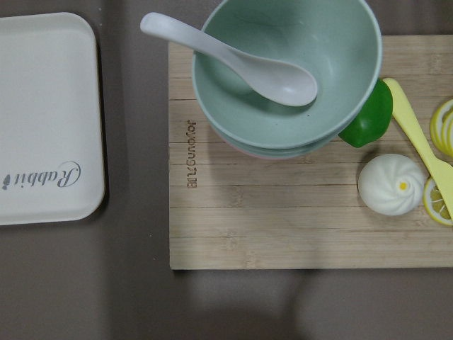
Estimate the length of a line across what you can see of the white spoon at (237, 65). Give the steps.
True span ≈ 15.2 cm
Edge pixels: (140, 28), (316, 95)
Span in the image = √((316 - 140)² + (95 - 28)²) = 188 px
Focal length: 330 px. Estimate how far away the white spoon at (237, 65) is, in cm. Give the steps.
Depth = focal length × true span / span in the image = 330 × 15.2 / 188 = 26.7 cm
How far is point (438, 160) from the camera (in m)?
0.33
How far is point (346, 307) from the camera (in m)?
0.34
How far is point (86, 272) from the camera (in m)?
0.35
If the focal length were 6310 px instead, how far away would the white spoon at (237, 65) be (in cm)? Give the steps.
Depth = focal length × true span / span in the image = 6310 × 15.2 / 188 = 510.2 cm
